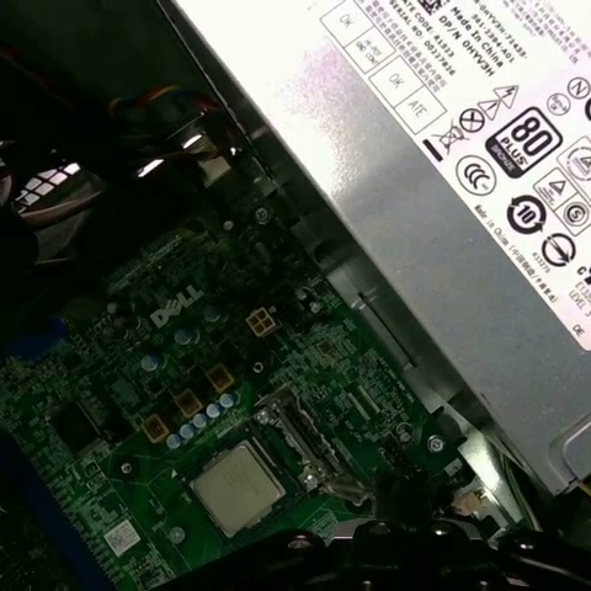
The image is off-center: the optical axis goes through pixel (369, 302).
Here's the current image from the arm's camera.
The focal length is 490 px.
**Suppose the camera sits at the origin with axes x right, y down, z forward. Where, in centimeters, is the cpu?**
[-5.9, 8.2, 21.4]

